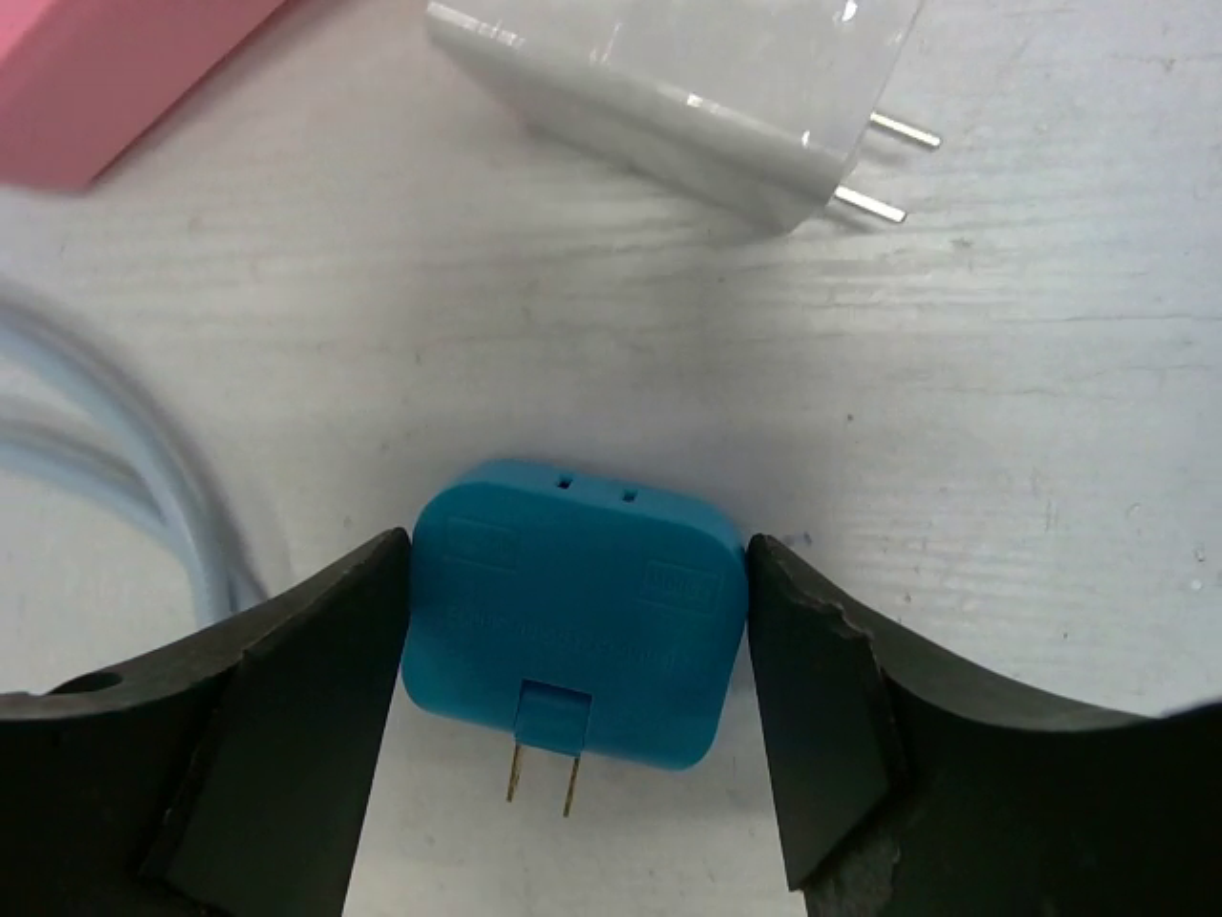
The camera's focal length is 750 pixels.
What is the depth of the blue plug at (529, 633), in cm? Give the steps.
Actual size ~ 6.1 cm
Endpoints: (414, 609), (730, 676)
Apparent size = sqrt((730 - 414)**2 + (676 - 609)**2) = 323 px
Distance = focal length * actual size / apparent size = 750 * 6.1 / 323 = 14.2 cm
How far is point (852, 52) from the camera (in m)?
0.086
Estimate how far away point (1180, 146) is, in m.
0.131
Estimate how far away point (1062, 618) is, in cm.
15.1
